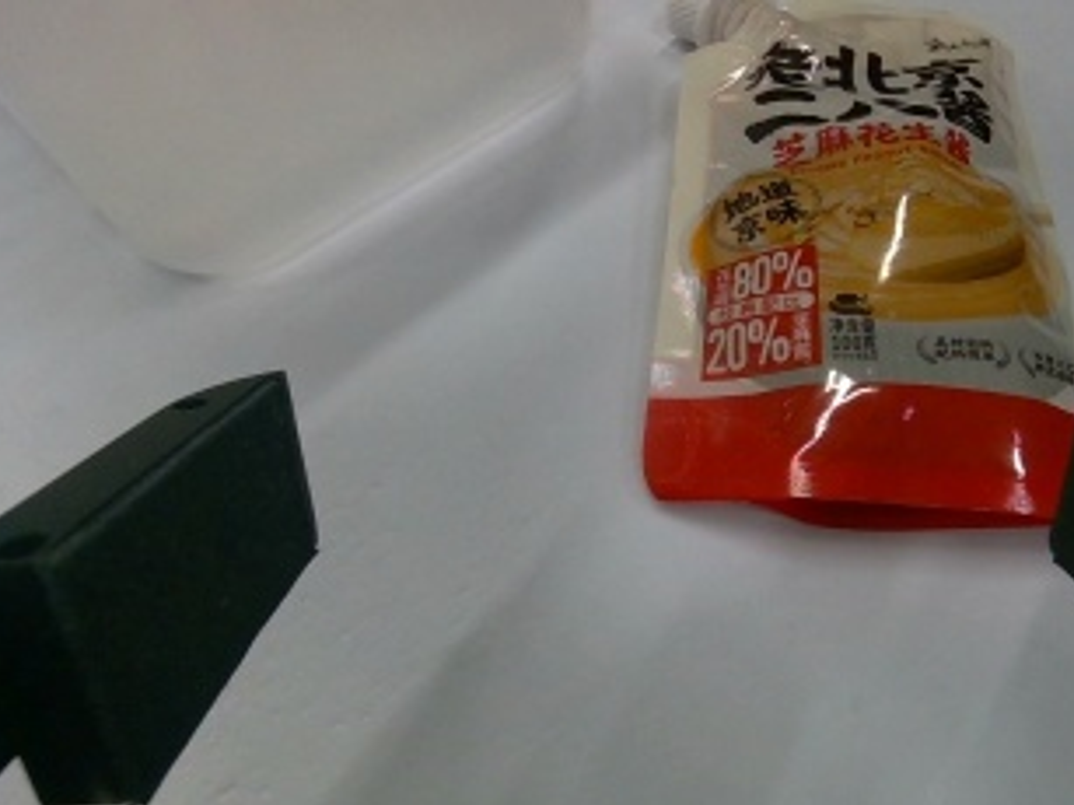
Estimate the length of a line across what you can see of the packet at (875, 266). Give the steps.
True size: about 8.3 cm
Opposite edges: (667, 252), (1062, 279)
Size in pixels = sqrt((1062 - 667)^2 + (279 - 252)^2) = 396 px
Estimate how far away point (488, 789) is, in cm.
11.4
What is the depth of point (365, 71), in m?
0.161
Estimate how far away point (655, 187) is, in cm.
18.9
